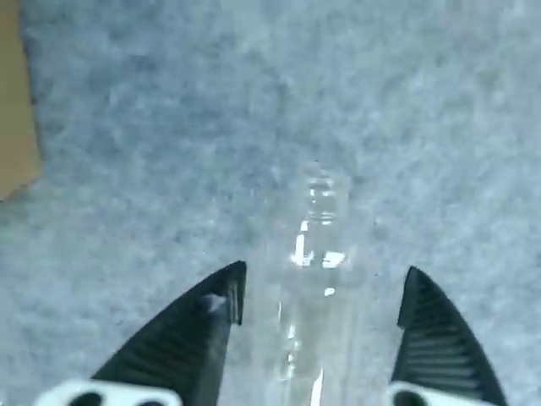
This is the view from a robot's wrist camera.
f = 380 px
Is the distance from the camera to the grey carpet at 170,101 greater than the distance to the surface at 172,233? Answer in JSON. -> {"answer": false}
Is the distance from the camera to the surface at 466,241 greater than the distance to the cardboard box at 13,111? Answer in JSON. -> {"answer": true}
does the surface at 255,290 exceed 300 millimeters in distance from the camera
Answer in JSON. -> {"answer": false}
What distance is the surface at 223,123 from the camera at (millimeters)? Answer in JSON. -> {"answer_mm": 135}
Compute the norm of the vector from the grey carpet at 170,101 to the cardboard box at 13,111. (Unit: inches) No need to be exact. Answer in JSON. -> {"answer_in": 2}
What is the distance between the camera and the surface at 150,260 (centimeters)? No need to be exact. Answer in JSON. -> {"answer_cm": 16}
